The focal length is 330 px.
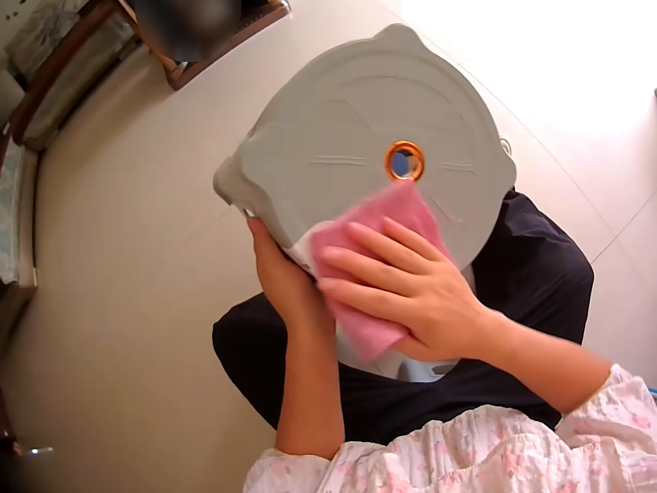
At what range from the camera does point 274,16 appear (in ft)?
3.90

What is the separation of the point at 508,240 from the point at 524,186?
27.2 cm

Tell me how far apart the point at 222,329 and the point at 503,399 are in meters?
0.41

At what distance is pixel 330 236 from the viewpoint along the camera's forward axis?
0.834ft

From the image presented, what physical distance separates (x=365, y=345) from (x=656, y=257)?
43.05 inches

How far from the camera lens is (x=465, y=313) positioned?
0.25m

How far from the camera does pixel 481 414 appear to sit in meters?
0.29

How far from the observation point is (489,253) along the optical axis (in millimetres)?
629

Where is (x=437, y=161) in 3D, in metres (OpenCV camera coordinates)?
(0.099, -0.079, 0.281)

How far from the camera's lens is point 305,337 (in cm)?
28.7

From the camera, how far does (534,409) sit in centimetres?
36.2

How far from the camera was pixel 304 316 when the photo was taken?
0.922 feet

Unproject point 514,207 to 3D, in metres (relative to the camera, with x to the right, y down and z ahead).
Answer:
(0.395, -0.084, 0.612)

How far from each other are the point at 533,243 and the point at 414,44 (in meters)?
0.45

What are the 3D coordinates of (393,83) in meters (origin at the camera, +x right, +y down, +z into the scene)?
(0.052, -0.144, 0.259)

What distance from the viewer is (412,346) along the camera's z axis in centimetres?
24.8

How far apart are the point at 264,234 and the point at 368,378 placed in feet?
0.95
